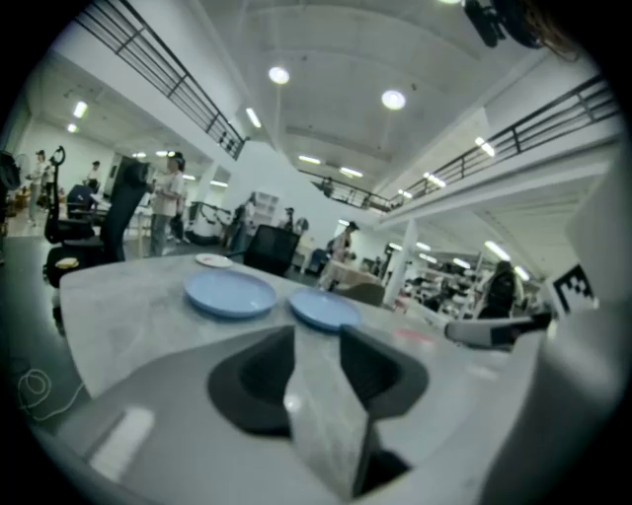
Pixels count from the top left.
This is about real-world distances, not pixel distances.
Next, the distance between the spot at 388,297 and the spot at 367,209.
11.9 ft.

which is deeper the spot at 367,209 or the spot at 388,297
The spot at 367,209.

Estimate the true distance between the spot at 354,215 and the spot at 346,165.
12.7 ft.

